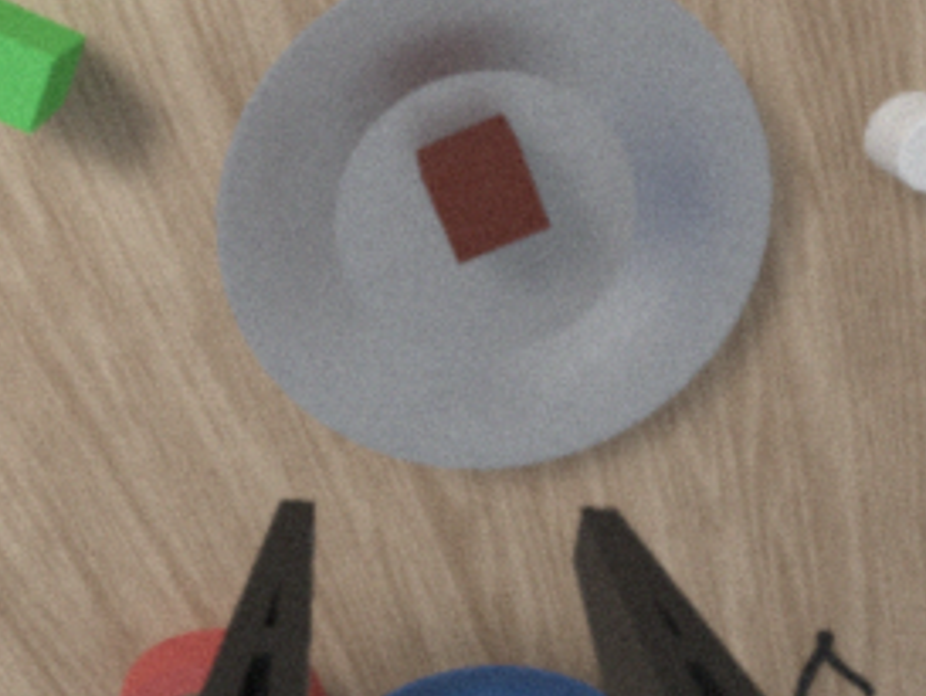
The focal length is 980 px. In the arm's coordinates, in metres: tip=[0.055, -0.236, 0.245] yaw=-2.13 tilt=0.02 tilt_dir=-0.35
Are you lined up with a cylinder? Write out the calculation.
Cylinder: pixel (924, 140)
Where the gripper would land: (379, 59)
Offset right in the picture ≈ 0.198 m
Offset up in the picture ≈ -0.019 m
Picture right, in the arm's axes = (cos(yaw), sin(yaw)) = (cos(-2.13), sin(-2.13)) = (-0.531, -0.848)
Picture up, in the arm's axes = (-sin(yaw), cos(yaw)) = (0.848, -0.531)
Move = offset right × picture right + offset up × picture up = 0.198 × (-0.531, -0.848) + (-0.019) × (0.848, -0.531) = (-0.121, -0.158) m
Goal = tip + move = (0.055, -0.236) + (-0.121, -0.158) = (-0.066, -0.394) m
Length of the move = √((-0.121)² + (-0.158)²) = 0.199 m
Lined up (within 0.02 m)? 0.199 ≥ 0.02, so no
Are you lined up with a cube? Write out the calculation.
Cube: pixel (483, 188)
Where the gripper would land: (379, 59)
Offset right in the picture ≈ 0.038 m
Offset up in the picture ≈ -0.039 m
Picture right, in the arm's axes = (cos(yaw), sin(yaw)) = (cos(-2.13), sin(-2.13)) = (-0.531, -0.848)
Picture up, in the arm's axes = (-sin(yaw), cos(yaw)) = (0.848, -0.531)
Move = offset right × picture right + offset up × picture up = 0.038 × (-0.531, -0.848) + (-0.039) × (0.848, -0.531) = (-0.053, -0.012) m
Goal = tip + move = (0.055, -0.236) + (-0.053, -0.012) = (0.002, -0.248) m
Length of the move = √((-0.053)² + (-0.012)²) = 0.054 m
Lined up (within 0.02 m)? 0.054 ≥ 0.02, so no
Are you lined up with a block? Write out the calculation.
Block: pixel (5, 59)
Where the gripper would land: (379, 59)
Offset right in the picture ≈ -0.126 m
Offset up in the picture ≈ 0.002 m
Picture right, in the arm's axes = (cos(yaw), sin(yaw)) = (cos(-2.13), sin(-2.13)) = (-0.531, -0.848)
Picture up, in the arm's axes = (-sin(yaw), cos(yaw)) = (0.848, -0.531)
Move = offset right × picture right + offset up × picture up = -0.126 × (-0.531, -0.848) + 0.002 × (0.848, -0.531) = (0.069, 0.106) m
Goal = tip + move = (0.055, -0.236) + (0.069, 0.106) = (0.124, -0.130) m
Length of the move = √(0.069² + 0.106²) = 0.126 m
Lined up (within 0.02 m)? 0.126 ≥ 0.02, so no
